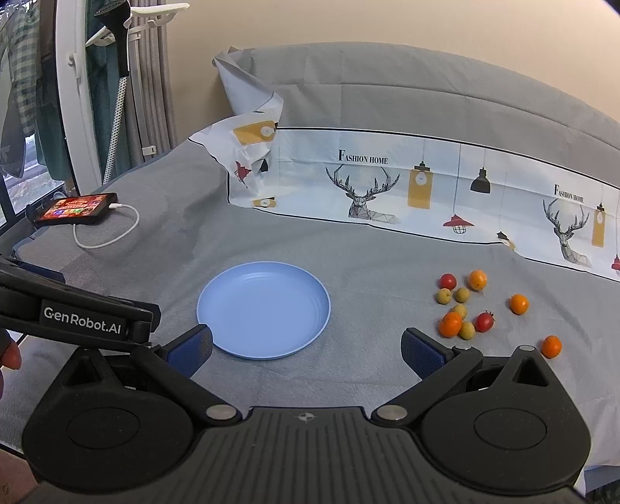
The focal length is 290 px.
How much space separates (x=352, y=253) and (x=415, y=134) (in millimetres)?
358

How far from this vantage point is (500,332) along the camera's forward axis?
0.388 metres

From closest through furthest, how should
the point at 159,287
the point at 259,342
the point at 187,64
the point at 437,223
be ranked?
the point at 259,342
the point at 159,287
the point at 437,223
the point at 187,64

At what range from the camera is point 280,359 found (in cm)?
36.6

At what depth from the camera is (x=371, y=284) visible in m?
0.494

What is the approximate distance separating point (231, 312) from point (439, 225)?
20.04 inches

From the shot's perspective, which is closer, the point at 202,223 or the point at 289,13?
the point at 202,223

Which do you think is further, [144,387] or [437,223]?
[437,223]

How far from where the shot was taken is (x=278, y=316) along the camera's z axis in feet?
1.382

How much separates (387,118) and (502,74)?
357 mm

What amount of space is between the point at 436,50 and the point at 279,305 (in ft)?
2.381

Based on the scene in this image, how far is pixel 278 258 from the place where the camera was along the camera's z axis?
536 mm

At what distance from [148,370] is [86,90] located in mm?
1185

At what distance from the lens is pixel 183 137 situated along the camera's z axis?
103.5cm

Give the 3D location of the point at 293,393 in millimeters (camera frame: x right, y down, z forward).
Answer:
(-17, 161, 323)

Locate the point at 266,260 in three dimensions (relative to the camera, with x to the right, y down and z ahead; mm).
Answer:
(-75, 0, 525)

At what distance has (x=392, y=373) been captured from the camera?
1.133 feet

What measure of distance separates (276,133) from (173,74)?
620 mm

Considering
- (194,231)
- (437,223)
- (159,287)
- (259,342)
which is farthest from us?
(437,223)

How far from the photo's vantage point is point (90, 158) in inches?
33.84

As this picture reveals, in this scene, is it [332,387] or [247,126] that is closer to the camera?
[332,387]

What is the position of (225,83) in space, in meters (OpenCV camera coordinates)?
(-0.233, -0.498, 0.688)

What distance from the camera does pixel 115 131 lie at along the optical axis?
2.160 feet
